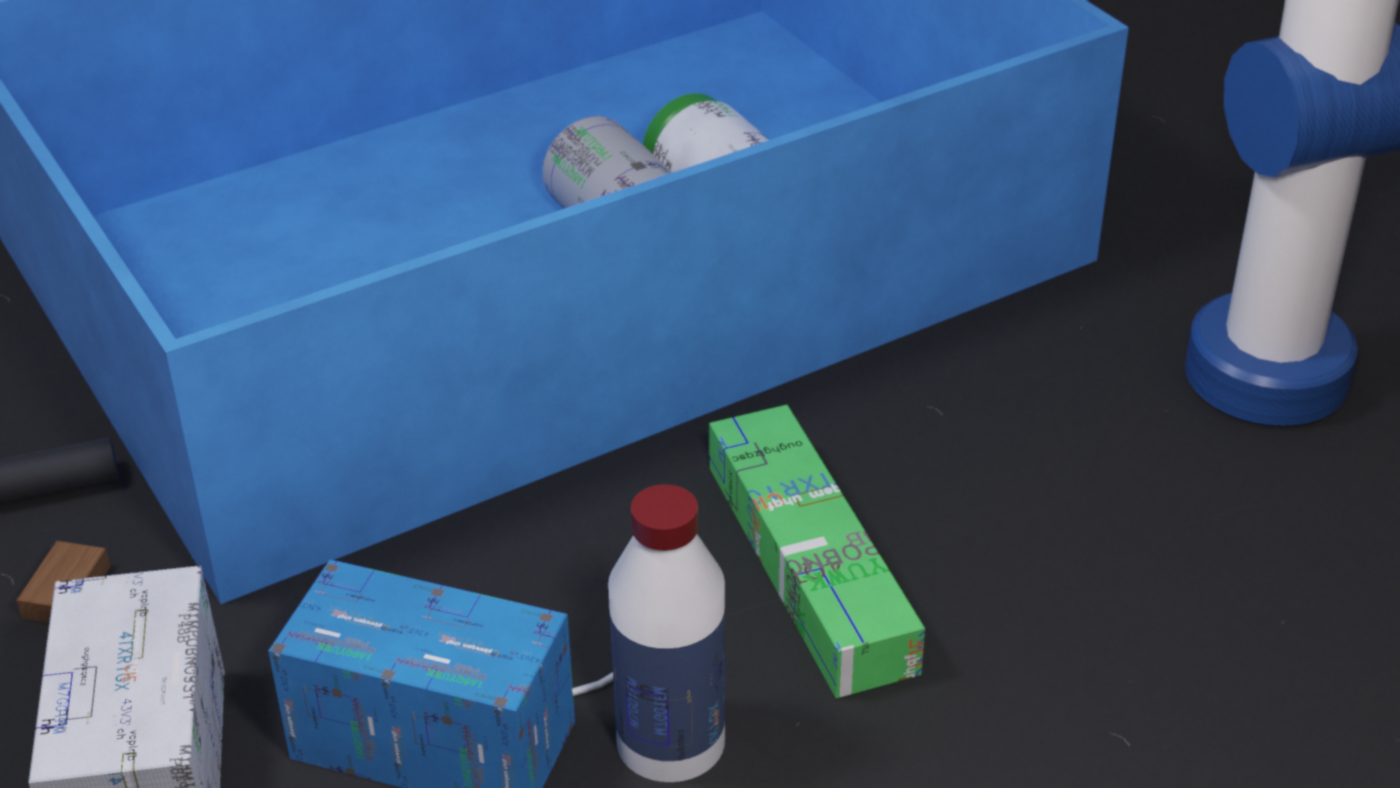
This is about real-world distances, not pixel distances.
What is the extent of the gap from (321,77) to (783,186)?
0.420 m

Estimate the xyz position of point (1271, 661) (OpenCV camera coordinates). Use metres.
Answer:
(0.294, 0.138, 1.064)

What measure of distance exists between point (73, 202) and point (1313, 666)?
69.2 cm

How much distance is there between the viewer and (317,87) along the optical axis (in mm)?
1426

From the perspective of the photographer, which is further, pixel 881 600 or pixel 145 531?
pixel 145 531

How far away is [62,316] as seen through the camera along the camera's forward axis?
4.101ft

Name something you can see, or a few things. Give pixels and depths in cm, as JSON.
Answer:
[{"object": "box", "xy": [130, 685], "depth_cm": 95.4}]

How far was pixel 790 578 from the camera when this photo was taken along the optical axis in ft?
3.532

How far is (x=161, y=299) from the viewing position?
1313 millimetres

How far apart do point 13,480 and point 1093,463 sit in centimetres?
60.9

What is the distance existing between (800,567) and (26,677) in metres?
0.402

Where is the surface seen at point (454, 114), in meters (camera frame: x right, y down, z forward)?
(-0.176, -0.201, 1.485)

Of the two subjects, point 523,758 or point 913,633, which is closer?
point 523,758

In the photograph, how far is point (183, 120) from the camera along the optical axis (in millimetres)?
1385

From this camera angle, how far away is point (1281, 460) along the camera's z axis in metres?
1.187

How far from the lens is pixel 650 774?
1005 millimetres

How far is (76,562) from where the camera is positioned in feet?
3.636
